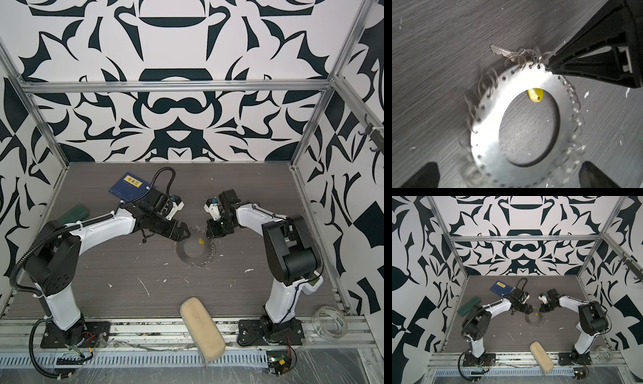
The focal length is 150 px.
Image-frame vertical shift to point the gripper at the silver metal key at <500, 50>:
up
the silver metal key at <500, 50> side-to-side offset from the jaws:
left: 0.6 cm
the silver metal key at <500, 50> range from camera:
16.9 cm
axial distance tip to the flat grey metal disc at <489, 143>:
5.6 cm
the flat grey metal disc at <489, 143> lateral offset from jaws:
left: 1.8 cm
